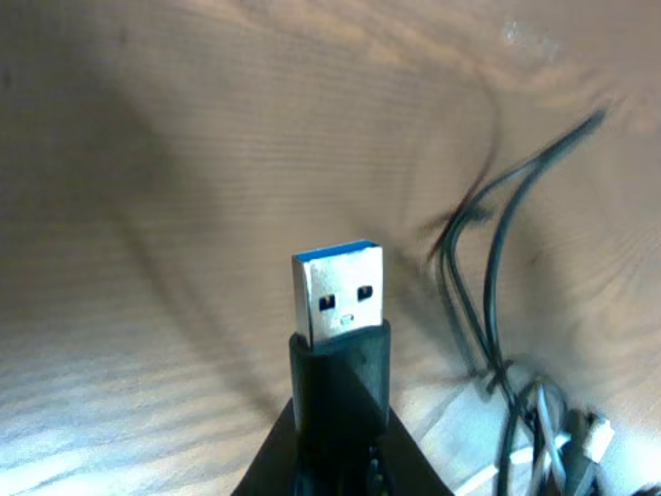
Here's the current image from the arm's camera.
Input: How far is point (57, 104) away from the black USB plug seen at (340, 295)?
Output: 12.3 cm.
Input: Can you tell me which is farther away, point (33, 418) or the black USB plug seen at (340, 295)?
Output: Point (33, 418).
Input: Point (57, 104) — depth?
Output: 13.7 cm.
